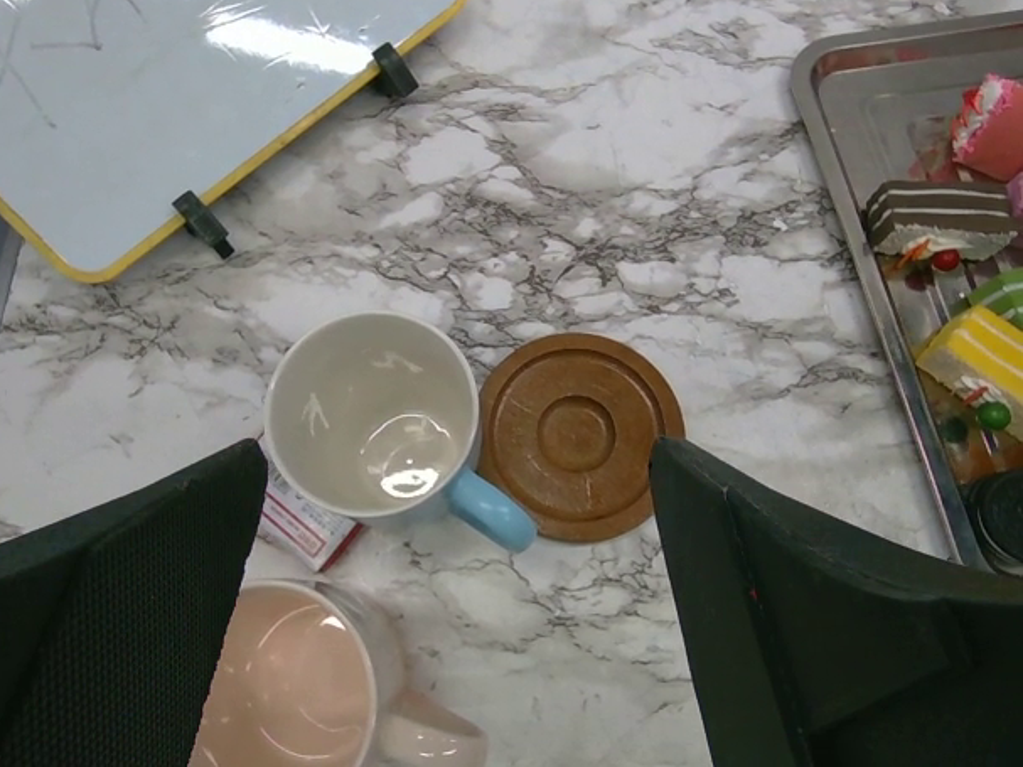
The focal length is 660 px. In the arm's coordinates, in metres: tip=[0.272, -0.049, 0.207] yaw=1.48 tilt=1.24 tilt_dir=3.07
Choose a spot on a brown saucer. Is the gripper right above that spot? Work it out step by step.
Brown saucer: at (575, 408)
Spot straight below the gripper: (483, 520)
Error right in the image ≈ 0.044 m
Error up in the image ≈ 0.068 m
Image right, in the arm's axes = (cos(yaw), sin(yaw)) = (cos(1.48), sin(1.48)) = (0.091, 0.996)
Image up, in the arm's axes = (-sin(yaw), cos(yaw)) = (-0.996, 0.091)
Move = error right × image right + error up × image up = 0.044 × (0.091, 0.996) + 0.068 × (-0.996, 0.091) = (-0.064, 0.050) m
Goal = tip + move = (0.272, -0.049) + (-0.064, 0.050) = (0.208, 0.001) m
Length of the move = √((-0.064)² + 0.050²) = 0.081 m
Lined up (within 0.02 m)? 0.081 ≥ 0.02, so no
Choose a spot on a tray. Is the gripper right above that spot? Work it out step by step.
Tray: at (878, 93)
Spot straight below the gripper: (483, 520)
Error right in the image ≈ 0.243 m
Error up in the image ≈ 0.269 m
Image right, in the arm's axes = (cos(yaw), sin(yaw)) = (cos(1.48), sin(1.48)) = (0.091, 0.996)
Image up, in the arm's axes = (-sin(yaw), cos(yaw)) = (-0.996, 0.091)
Move = error right × image right + error up × image up = 0.243 × (0.091, 0.996) + 0.269 × (-0.996, 0.091) = (-0.246, 0.267) m
Goal = tip + move = (0.272, -0.049) + (-0.246, 0.267) = (0.026, 0.218) m
Length of the move = √((-0.246)² + 0.267²) = 0.363 m
Lined up (within 0.02 m)? 0.363 ≥ 0.02, so no
